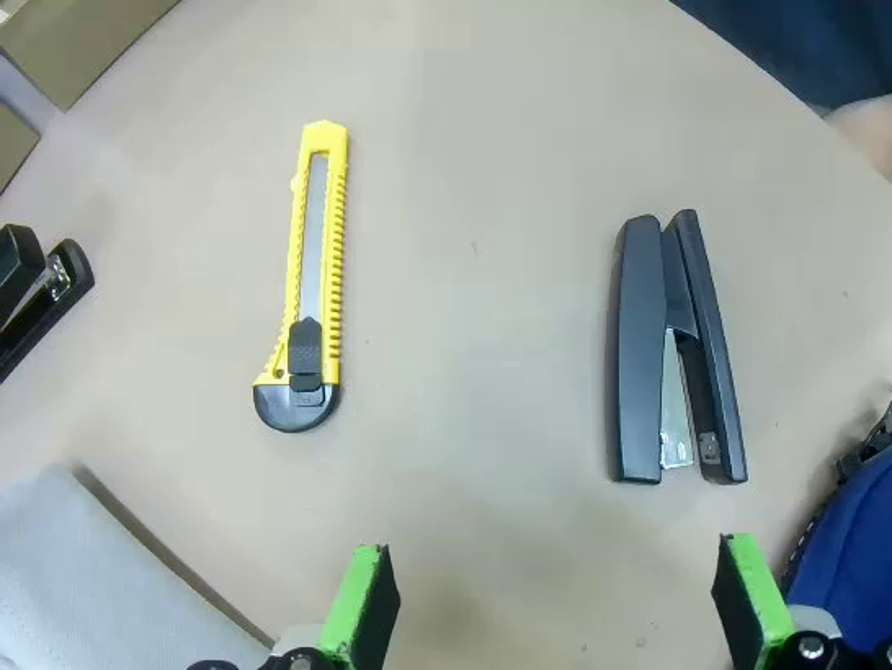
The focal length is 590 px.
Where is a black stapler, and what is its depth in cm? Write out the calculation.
Position in the image: (677, 420)
Edges: (667, 227), (681, 465)
Span in pixels = sqrt((681 - 667)**2 + (465 - 227)**2) = 238 px
Real span ~ 10.3 cm
Distance from the camera = focal length * real span / span in pixels = 590 * 10.3 / 238 = 25.5 cm
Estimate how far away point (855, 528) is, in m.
0.238
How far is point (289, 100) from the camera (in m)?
0.257
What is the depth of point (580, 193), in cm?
26.9
